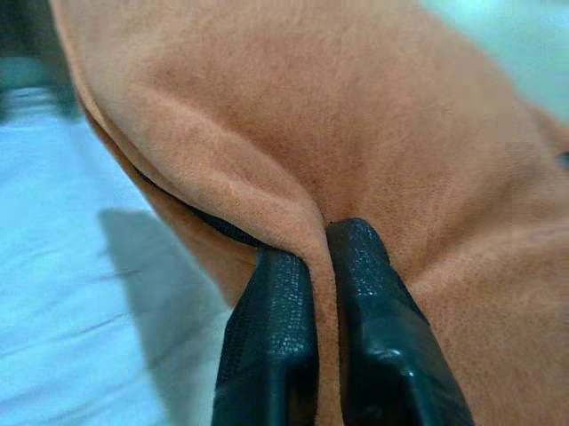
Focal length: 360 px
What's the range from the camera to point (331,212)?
3.8 inches
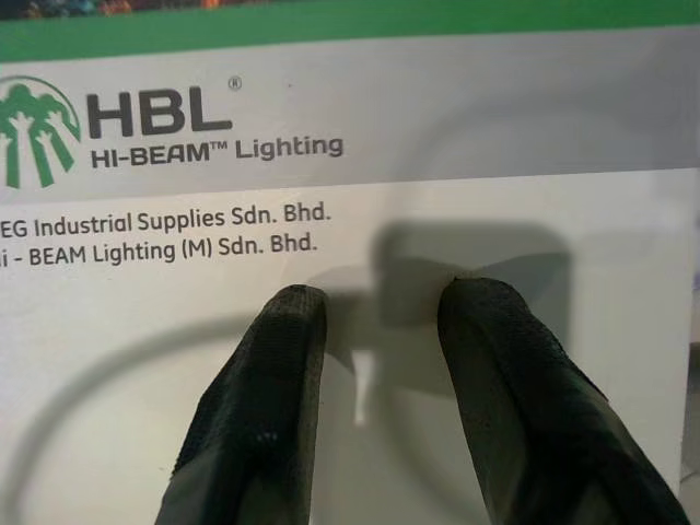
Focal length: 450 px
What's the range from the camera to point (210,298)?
4.2 inches
